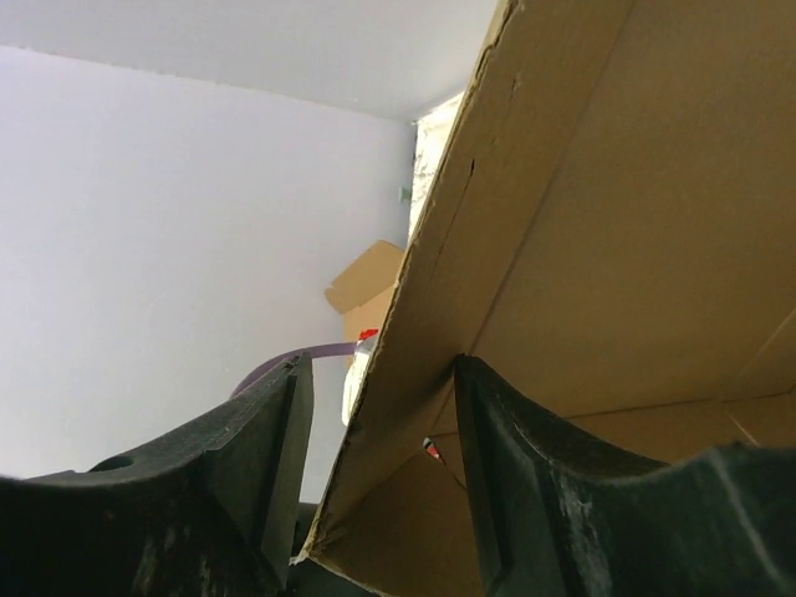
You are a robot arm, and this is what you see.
Am I to the right of the box at (603, 248), meaning I should slide left?
no
please estimate depth for the box at (603, 248)
The box at (603, 248) appears at a camera distance of 15.5 centimetres.
